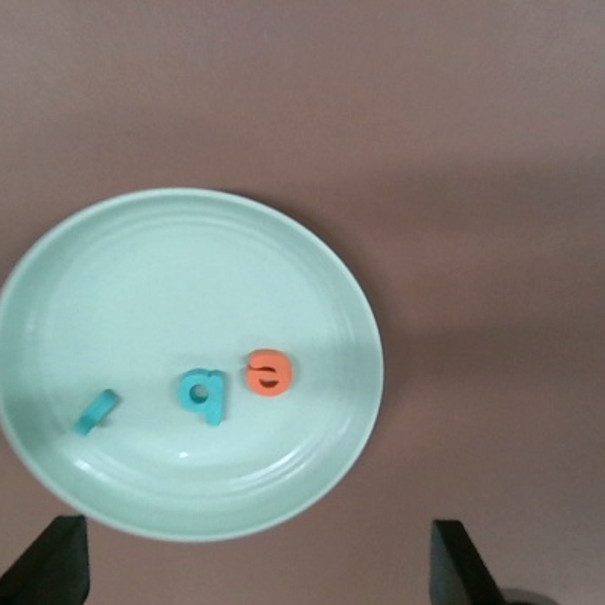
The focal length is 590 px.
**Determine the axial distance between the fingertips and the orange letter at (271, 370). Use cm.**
Around 16.0cm to go.

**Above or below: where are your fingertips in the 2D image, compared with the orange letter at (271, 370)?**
In the 2D image, the fingertips are below the orange letter at (271, 370).

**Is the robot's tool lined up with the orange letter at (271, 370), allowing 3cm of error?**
yes

